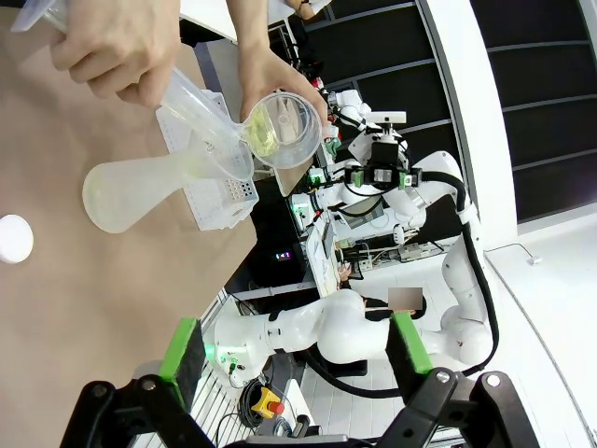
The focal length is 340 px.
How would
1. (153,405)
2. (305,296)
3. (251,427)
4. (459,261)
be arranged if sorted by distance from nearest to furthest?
1. (153,405)
2. (459,261)
3. (251,427)
4. (305,296)

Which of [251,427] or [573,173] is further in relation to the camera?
[573,173]

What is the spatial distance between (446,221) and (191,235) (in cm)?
470.7

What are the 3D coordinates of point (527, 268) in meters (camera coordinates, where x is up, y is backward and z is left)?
(-0.490, -3.607, -2.937)

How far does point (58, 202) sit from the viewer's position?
35.3 centimetres

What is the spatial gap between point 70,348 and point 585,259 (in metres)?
4.910

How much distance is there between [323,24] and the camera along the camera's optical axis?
4059 mm

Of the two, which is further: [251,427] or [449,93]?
[449,93]

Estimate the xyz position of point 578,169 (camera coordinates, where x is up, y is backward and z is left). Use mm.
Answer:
(947, -3901, -4392)

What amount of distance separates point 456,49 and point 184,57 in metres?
4.308

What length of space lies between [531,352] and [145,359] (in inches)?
128.67

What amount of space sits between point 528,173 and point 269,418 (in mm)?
4936

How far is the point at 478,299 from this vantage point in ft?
2.263

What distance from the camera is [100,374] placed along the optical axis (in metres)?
0.350

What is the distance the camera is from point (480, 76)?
377.6 centimetres

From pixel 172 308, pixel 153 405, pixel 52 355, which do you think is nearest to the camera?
pixel 153 405

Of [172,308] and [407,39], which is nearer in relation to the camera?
[172,308]

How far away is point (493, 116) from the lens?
154.27 inches

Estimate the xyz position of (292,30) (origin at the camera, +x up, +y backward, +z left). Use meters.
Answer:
(2.578, -3.842, 0.070)

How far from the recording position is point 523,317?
2896 millimetres

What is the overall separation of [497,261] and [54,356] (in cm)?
475.0

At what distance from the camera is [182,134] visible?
24.79 inches

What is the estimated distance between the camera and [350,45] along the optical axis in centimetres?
413.8
